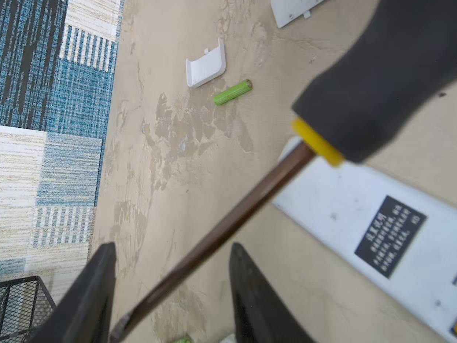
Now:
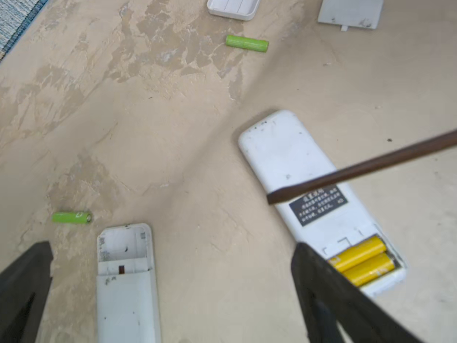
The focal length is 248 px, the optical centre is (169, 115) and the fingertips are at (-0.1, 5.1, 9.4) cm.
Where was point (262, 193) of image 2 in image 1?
[326, 249]
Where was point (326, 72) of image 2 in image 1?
[317, 67]
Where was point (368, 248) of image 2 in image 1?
out of view
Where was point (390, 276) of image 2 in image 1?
out of view
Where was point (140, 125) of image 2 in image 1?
[190, 222]
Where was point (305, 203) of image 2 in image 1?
[372, 242]
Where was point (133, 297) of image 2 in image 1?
out of view
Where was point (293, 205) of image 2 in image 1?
[359, 252]
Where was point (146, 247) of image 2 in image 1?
out of view
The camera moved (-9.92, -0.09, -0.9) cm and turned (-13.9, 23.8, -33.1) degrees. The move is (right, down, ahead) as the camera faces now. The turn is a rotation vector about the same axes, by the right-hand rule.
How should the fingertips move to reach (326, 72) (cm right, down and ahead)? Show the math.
Same point in image 1: (317, 67)
Lens distortion: small
With the camera's turn undone = (317, 67) rotated by (13.9, -23.8, 33.1) degrees = (224, 70)
Shift in x = 224 - 326 = -102 px
Pixels from centre = 224 - 169 = 55 px
Depth = (focal length * move right - pixels from centre * move ahead) / shift = (248 * (-9.92) - 55 * (-0.9)) / (-102) = (-2460.16 - (-49.5)) / (-102) = -2410.66 / (-102) = 23.6 cm
Right of the camera ~ 15.0 cm
Down from the camera ~ -3.9 cm
From the fingertips = (right, down, depth) - fingertips = (15.0, -3.9, 23.6) - (-0.1, 5.1, 9.4) = (15.1, -9.0, 14.2) cm
Between the fingers? no
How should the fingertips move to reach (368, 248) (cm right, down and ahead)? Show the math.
Same point in image 1: out of view, so can't triangulate
Estimated depth ~ 17.2 cm
Right of the camera ~ 13.9 cm
Down from the camera ~ 8.6 cm
From the fingertips = (right, down, depth) - fingertips = (13.9, 8.6, 17.2) - (-0.1, 5.1, 9.4) = (14.0, 3.5, 7.8) cm
Between the fingers? no
